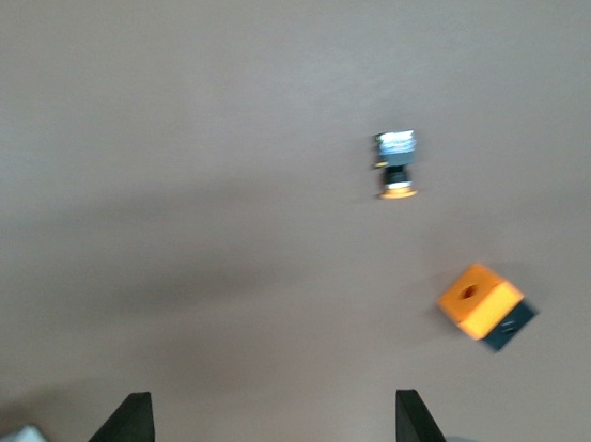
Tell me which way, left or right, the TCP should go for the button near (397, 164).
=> Going by the photo, right.
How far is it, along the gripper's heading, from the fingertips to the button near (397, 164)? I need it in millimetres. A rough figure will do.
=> That'd be 326mm.
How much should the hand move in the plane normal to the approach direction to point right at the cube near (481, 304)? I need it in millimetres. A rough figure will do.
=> Move 223mm to the right and 43mm down.
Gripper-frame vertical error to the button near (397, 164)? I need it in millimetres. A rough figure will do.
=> 119mm up in the tool frame.
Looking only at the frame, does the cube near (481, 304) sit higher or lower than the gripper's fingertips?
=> The cube near (481, 304) is higher in the frame.
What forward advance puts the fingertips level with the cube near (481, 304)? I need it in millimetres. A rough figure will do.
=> The cube near (481, 304) is 311mm ahead.
